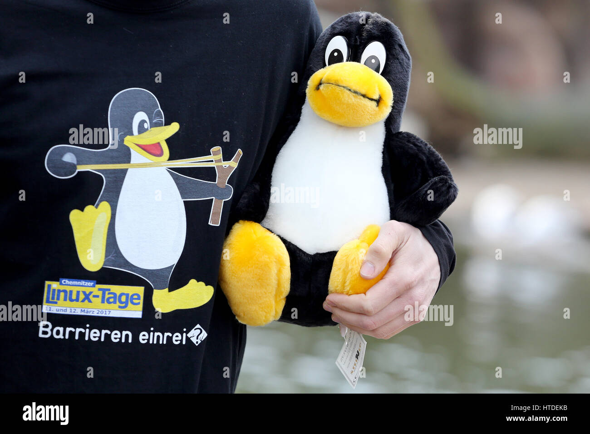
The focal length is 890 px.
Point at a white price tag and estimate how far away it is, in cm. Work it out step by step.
Location: (351, 357)
Opposite edges: (352, 387), (354, 331)
Apparent size = √((354 - 352)² + (387 - 331)²) = 56 px
True size ≈ 5.9 cm
Distance from the camera = focal length · true size / apparent size = 890 · 5.9 / 56 = 93.8 cm
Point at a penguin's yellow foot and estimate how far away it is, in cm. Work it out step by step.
Location: (254, 273)
Opposite edges: (248, 221), (260, 324)
Apparent size = √((260 - 248)² + (324 - 221)²) = 104 px
True size ≈ 10.4 cm
Distance from the camera = focal length · true size / apparent size = 890 · 10.4 / 104 = 89.0 cm
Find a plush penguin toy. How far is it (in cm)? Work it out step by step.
Location: (332, 177)
Opposite edges: (264, 323), (399, 31)
Apparent size = √((399 - 264)² + (323 - 31)²) = 322 px
True size ≈ 33.3 cm
Distance from the camera = focal length · true size / apparent size = 890 · 33.3 / 322 = 92.0 cm
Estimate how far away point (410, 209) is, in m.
0.911
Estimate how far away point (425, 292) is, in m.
0.901
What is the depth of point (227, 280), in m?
0.903
